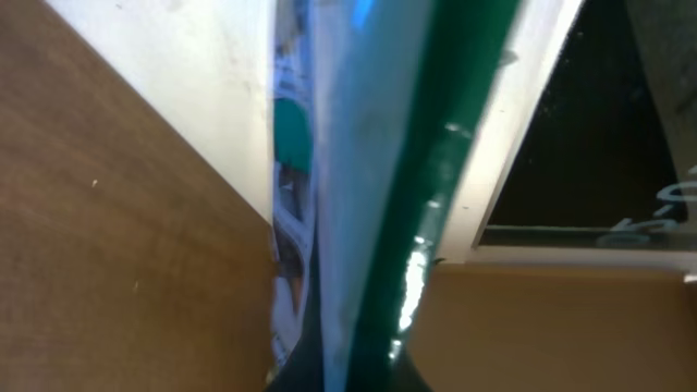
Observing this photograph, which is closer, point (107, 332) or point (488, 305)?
point (107, 332)

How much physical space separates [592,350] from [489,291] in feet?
0.66

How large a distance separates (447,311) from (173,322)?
512 millimetres

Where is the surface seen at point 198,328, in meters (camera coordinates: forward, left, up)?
(0.448, 0.187, -0.170)

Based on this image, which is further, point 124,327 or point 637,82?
point 124,327

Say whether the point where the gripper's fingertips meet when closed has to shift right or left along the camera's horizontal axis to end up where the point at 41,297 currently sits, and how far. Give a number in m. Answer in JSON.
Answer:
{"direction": "left", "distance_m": 0.226}

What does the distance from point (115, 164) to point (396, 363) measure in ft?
1.15

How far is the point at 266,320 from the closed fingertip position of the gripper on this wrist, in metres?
0.60

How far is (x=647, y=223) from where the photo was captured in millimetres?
518

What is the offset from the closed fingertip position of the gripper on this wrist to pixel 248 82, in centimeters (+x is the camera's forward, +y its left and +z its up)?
(22.1, 8.6, 13.6)

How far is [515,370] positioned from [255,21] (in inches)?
28.14

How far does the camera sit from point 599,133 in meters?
0.36

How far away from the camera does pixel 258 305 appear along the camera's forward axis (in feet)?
2.03

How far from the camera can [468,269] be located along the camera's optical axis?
72.5 centimetres

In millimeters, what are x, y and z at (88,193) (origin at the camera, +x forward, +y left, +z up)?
(300, 220, 1)

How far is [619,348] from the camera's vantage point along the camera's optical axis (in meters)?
0.64

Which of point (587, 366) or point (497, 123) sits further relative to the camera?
point (587, 366)

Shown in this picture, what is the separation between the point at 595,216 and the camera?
0.52 meters

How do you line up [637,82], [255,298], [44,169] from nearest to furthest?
[44,169] → [637,82] → [255,298]

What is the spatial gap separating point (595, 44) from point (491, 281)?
1.764 feet

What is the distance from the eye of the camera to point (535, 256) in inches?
26.32

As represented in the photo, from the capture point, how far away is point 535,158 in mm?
406

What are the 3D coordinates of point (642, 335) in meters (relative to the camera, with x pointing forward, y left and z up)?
(0.637, -0.540, -0.257)

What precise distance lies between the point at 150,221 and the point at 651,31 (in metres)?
0.47

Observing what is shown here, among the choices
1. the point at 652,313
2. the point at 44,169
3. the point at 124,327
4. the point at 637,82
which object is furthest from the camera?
the point at 652,313

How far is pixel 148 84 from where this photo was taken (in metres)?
0.33

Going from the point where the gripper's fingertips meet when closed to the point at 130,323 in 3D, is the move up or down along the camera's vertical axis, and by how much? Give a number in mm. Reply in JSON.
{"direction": "down", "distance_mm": 91}
